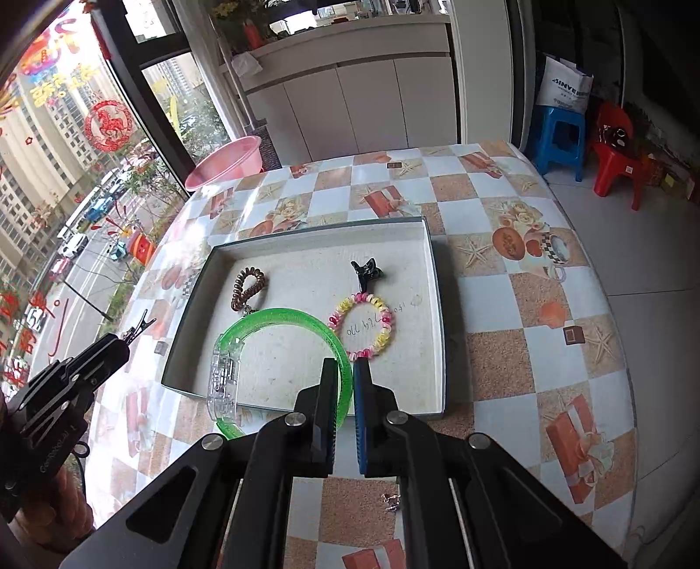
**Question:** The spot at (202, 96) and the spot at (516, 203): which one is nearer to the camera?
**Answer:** spot at (516, 203)

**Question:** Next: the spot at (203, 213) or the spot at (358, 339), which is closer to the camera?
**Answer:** spot at (358, 339)

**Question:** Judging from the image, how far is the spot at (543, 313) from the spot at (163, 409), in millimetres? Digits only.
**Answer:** 453

